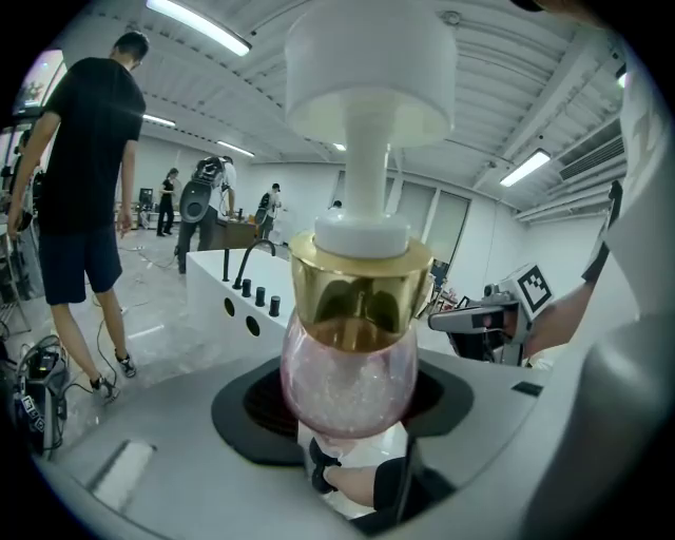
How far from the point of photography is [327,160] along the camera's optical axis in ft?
12.45

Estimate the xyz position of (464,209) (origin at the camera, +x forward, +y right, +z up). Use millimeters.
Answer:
(3009, 2908, 1374)

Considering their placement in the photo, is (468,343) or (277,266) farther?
(277,266)

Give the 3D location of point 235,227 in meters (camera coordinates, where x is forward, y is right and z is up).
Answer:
(1.829, -1.341, 0.537)

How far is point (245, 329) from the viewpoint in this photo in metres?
0.74

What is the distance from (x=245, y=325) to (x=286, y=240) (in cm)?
424.4

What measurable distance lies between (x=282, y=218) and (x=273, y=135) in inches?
91.98

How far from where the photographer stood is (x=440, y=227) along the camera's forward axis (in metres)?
3.30

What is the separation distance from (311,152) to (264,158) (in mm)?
1943

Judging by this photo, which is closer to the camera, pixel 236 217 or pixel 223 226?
pixel 223 226

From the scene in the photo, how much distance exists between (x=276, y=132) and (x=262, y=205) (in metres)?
1.86

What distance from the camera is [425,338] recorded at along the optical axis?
6.503ft

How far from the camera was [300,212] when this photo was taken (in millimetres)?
4416

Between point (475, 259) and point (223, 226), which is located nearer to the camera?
point (223, 226)

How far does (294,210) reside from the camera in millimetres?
4464

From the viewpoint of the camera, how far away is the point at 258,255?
4.960ft

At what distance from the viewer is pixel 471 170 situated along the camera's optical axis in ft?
7.53

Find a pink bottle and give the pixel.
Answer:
(353, 374)
